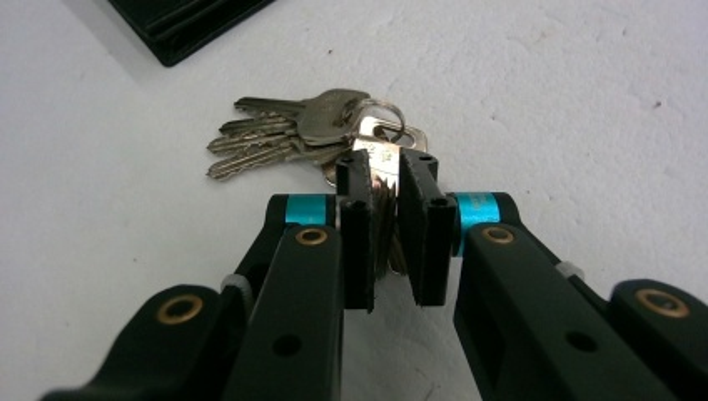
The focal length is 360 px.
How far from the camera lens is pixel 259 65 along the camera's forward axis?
0.14m

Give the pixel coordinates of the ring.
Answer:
(384, 119)

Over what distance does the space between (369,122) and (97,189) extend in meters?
0.10

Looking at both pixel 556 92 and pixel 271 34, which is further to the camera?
pixel 271 34

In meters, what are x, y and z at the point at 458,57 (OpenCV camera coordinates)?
(0.039, -0.054, 0.136)

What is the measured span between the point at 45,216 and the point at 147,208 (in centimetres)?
3.5

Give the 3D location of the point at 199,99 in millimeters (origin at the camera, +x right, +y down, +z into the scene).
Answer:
(-58, -38, 137)

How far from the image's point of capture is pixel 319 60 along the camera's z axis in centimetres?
14.0

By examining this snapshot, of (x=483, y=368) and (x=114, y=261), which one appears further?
(x=114, y=261)

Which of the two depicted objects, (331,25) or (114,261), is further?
(331,25)

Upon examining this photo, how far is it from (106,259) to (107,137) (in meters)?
0.05

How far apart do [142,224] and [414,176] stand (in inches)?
3.53

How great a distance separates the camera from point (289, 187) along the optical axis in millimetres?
119

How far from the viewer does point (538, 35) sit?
137 mm

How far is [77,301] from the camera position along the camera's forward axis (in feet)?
0.36

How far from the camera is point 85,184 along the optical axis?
125 mm

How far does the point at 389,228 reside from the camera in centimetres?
10.1

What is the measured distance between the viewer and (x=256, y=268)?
2.88 inches
